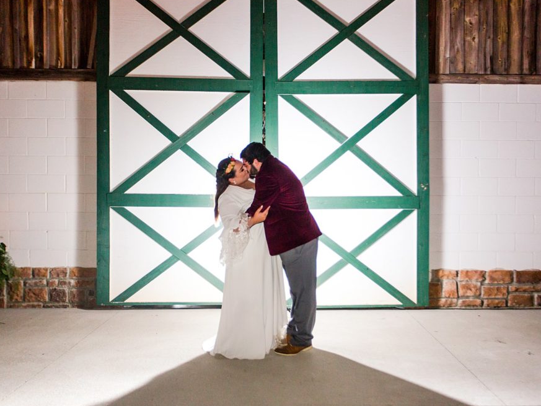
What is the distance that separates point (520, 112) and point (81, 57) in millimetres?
4797

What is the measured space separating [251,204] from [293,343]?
3.73ft

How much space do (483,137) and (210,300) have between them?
346 cm

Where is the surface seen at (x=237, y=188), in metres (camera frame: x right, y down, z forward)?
(-0.27, -0.11, 3.65)

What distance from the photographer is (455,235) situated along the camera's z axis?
508cm

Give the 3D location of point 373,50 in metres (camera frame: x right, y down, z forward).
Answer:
(1.10, -1.63, 4.95)

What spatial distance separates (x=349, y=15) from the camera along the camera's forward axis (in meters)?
4.95

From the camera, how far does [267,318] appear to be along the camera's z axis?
354cm

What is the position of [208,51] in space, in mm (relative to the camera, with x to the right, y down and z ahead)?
(-663, -1614, 4900)

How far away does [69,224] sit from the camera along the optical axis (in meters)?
4.96

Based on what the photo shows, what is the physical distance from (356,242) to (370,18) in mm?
2407

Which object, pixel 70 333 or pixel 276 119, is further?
pixel 276 119

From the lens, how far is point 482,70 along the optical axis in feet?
16.6

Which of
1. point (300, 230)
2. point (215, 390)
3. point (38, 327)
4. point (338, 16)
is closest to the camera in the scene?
point (215, 390)

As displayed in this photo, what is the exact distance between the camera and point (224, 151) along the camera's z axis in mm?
4936

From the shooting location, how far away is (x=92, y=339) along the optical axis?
3864 millimetres

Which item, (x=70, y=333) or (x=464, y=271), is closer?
(x=70, y=333)

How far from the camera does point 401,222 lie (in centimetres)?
498

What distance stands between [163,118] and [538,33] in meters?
4.18

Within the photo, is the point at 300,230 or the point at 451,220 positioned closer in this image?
the point at 300,230

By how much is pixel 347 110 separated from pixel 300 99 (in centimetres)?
53

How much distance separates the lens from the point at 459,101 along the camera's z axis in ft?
16.5

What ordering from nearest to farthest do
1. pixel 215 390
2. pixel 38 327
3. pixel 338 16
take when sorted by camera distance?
pixel 215 390 → pixel 38 327 → pixel 338 16
